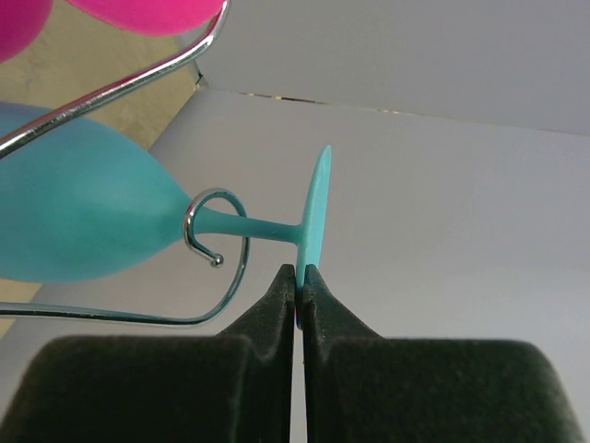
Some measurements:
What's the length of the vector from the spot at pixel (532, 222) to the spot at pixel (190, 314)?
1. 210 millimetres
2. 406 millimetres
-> 2
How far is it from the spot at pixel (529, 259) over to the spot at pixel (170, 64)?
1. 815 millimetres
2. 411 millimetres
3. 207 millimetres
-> 2
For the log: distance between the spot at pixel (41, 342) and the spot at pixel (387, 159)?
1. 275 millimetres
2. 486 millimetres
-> 2
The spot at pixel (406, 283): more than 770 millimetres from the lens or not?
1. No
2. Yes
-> 1
